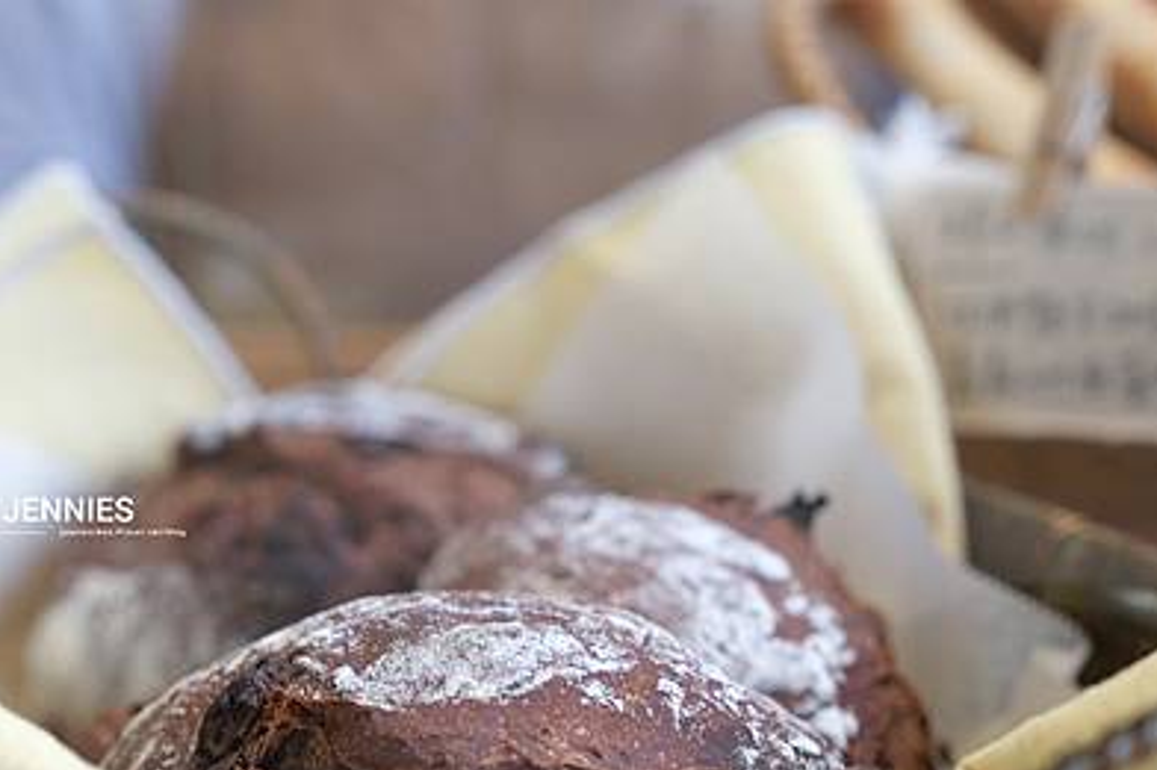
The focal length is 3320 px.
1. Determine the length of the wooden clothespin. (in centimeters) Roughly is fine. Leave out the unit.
6
